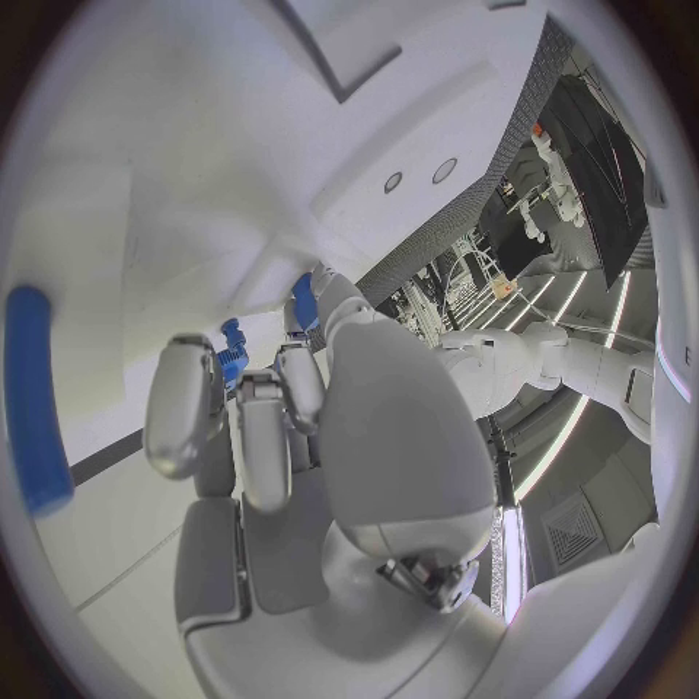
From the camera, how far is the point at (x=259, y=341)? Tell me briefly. The point at (x=259, y=341) sits about 20.3 cm away.
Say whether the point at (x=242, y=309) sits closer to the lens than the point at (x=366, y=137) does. No
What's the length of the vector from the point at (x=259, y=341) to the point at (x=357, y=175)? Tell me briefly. That's roughly 16.9 cm.
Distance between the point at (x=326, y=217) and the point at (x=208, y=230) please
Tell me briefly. Estimated: 5.6 cm.
